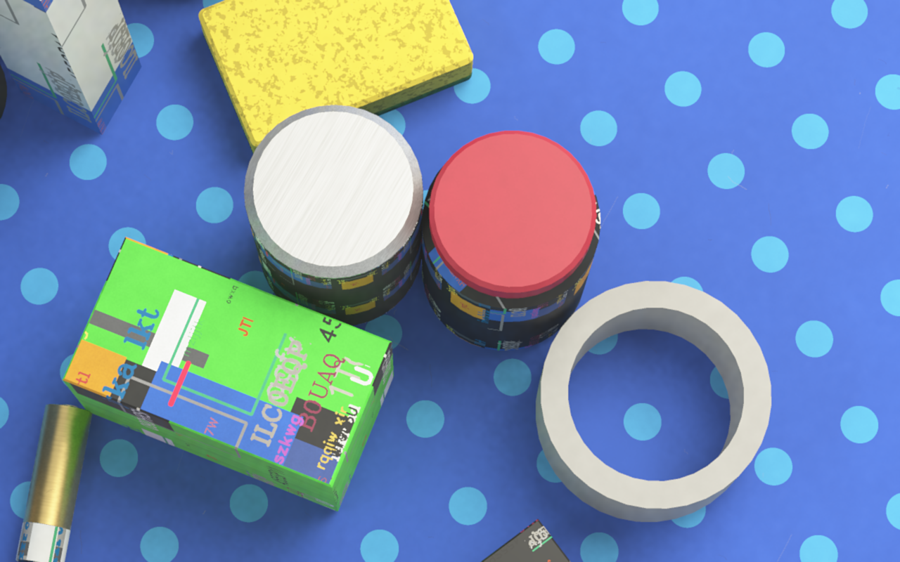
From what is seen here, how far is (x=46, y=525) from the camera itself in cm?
109.2

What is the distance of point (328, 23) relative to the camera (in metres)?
1.134

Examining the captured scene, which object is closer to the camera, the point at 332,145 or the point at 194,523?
the point at 332,145

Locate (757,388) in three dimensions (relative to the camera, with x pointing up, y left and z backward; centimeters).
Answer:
(-4.7, -13.3, -108.1)

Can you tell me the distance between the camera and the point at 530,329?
1.086m

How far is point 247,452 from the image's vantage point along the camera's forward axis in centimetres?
103.8

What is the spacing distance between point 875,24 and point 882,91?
3.2 centimetres

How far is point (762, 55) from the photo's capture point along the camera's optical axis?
116.3 centimetres

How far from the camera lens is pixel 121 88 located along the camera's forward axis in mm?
1142

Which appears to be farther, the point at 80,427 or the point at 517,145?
the point at 80,427

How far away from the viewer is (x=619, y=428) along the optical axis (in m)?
1.125

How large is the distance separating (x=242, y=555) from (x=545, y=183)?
8.84 inches

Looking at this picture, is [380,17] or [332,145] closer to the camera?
[332,145]

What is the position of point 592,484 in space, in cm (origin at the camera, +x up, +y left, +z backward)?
(-8.7, -6.1, -107.1)

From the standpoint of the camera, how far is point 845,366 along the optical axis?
44.59 inches

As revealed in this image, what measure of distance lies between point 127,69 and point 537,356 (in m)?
0.227

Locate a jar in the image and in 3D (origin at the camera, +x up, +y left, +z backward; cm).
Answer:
[508, 239], at (1.7, -2.4, -102.1)

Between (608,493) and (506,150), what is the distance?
0.156m
